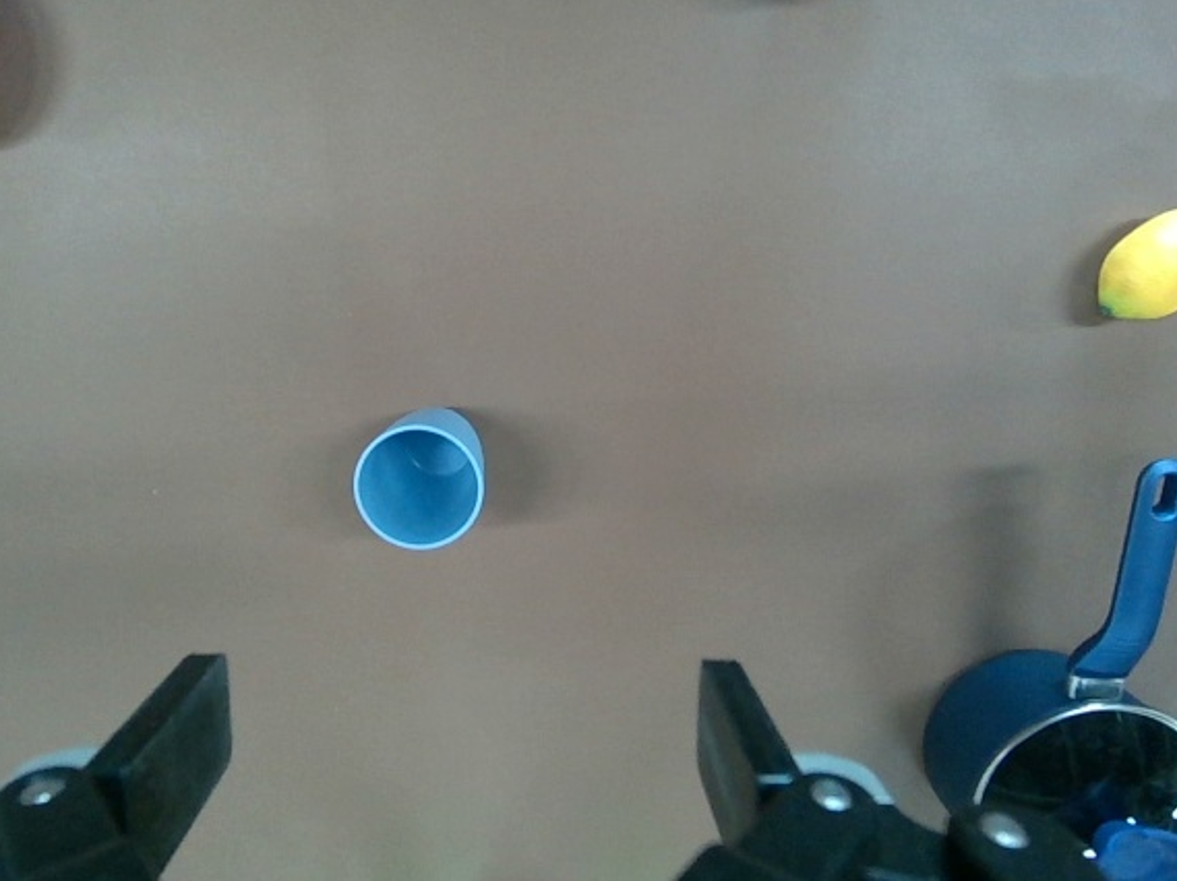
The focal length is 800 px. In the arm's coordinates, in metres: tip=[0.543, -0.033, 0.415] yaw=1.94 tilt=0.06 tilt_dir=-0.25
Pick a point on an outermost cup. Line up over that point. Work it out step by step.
Outermost cup: at (420, 478)
Where the gripper would land: (522, 376)
Gap right in the image ≈ -0.074 m
Gap up in the image ≈ -0.073 m
Image right, in the arm's axes = (cos(yaw), sin(yaw)) = (cos(1.94), sin(1.94)) = (-0.361, 0.933)
Image up, in the arm's axes = (-sin(yaw), cos(yaw)) = (-0.933, -0.361)
Move = gap right × image right + gap up × image up = -0.074 × (-0.361, 0.933) + (-0.073) × (-0.933, -0.361) = (0.095, -0.043) m
Target = tip + move = (0.543, -0.033) + (0.095, -0.043) = (0.638, -0.076) m
Distance to move = √(0.095² + (-0.043)²) = 0.104 m
Lined up to begin with (within 0.02 m)? 0.104 ≥ 0.02, so no
